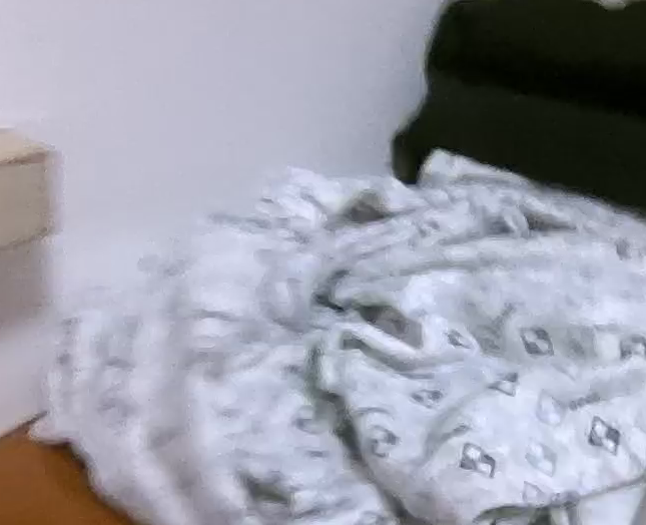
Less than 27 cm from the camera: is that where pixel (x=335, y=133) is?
No

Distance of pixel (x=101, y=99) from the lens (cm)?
25.4 cm

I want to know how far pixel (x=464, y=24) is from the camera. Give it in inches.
17.4 in

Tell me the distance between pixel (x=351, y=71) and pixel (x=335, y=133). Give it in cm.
3.4 cm

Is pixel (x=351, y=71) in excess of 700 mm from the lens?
No

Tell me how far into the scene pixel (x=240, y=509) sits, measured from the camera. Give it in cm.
18.6 cm

